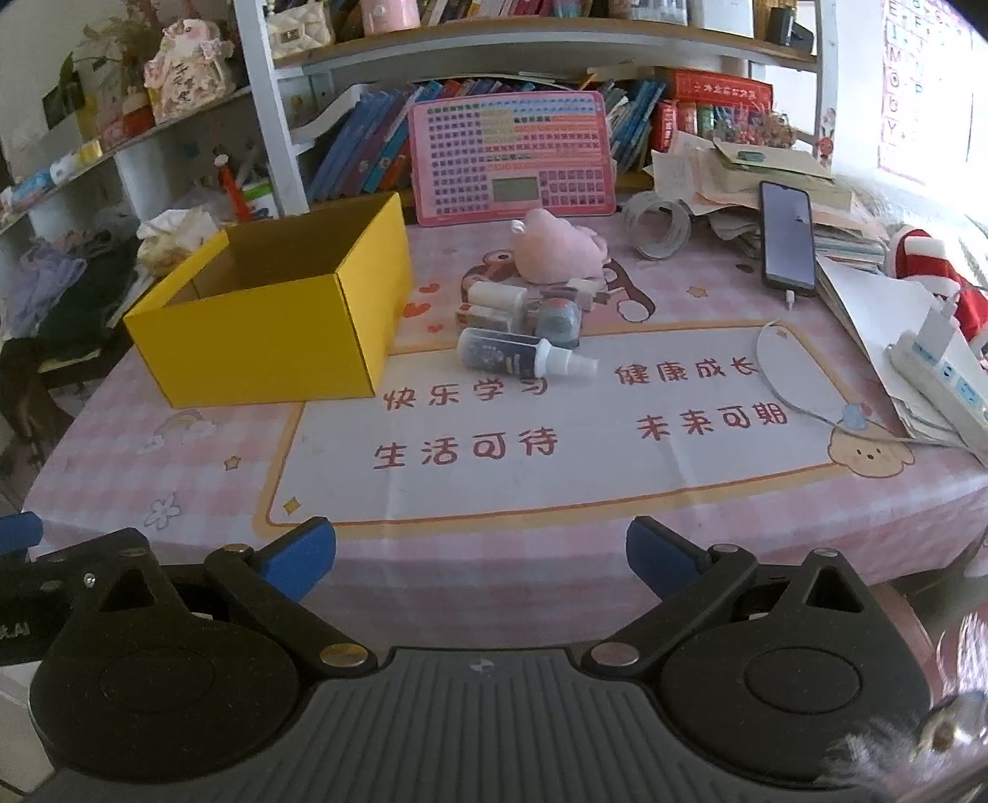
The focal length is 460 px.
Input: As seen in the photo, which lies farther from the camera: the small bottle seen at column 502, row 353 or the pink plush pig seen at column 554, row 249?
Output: Farther: the pink plush pig
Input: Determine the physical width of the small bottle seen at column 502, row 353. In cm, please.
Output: About 3.4 centimeters.
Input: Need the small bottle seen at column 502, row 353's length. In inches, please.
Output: That's around 4.6 inches.
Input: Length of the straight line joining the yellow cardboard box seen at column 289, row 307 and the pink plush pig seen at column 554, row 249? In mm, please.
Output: My estimate is 277 millimeters.
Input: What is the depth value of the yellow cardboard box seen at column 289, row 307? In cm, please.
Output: It's 32.9 centimeters away.
